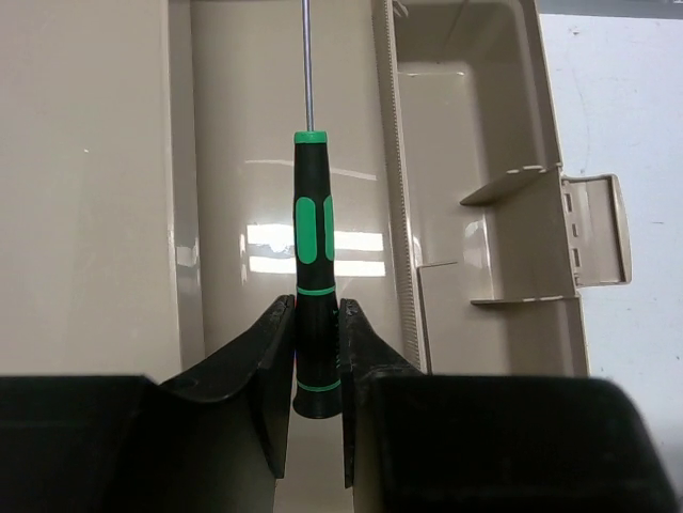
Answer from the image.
depth to pixel (x=239, y=260): 0.274 m.
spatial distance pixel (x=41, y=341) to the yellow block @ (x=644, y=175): Not in view.
pixel (x=403, y=39) depth from viewpoint: 0.399 m.
the black-green screwdriver depth estimate: 0.129 m.
